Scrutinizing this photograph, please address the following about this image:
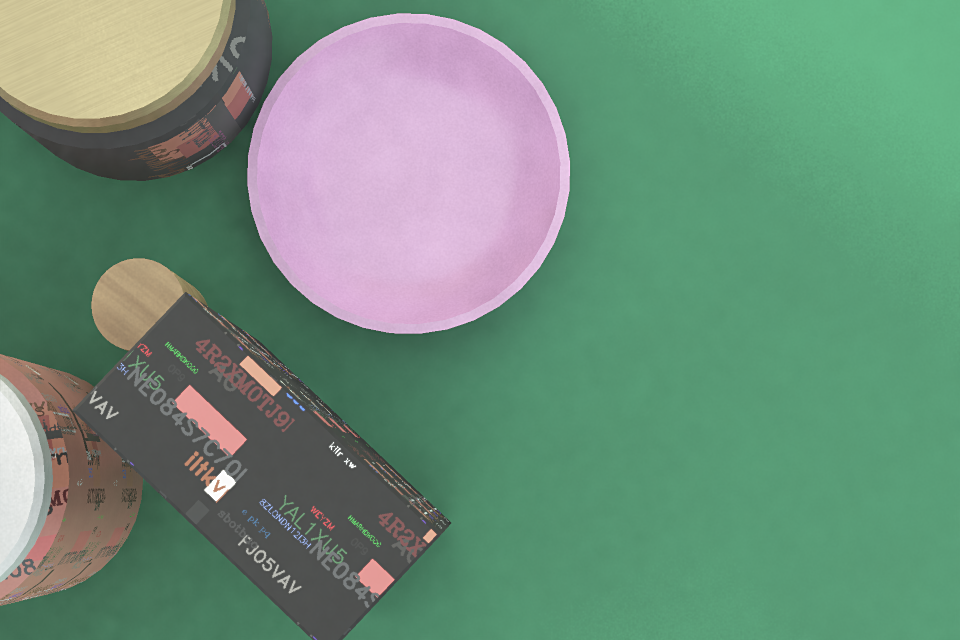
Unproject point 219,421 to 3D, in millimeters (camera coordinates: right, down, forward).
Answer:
(-61, 24, 540)

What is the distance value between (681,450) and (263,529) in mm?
215

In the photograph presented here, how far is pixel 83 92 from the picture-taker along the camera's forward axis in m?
0.634

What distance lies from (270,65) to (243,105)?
0.093 ft

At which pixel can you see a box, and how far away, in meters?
[262,468], 0.539 meters

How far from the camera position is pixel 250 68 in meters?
0.682

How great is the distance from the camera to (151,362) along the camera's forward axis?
54.1 centimetres

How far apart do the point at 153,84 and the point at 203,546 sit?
0.526ft

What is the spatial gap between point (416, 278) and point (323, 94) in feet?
0.213

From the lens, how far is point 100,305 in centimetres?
66.1

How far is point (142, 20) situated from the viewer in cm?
63.5

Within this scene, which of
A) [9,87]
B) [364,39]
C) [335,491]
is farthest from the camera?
[364,39]

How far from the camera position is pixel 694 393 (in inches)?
28.40

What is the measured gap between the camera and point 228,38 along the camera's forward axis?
65.1 centimetres

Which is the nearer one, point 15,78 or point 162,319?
point 162,319

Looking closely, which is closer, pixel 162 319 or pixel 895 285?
pixel 162 319

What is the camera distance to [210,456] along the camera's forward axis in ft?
1.769

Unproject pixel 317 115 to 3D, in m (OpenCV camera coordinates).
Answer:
(-0.051, -0.064, 0.721)
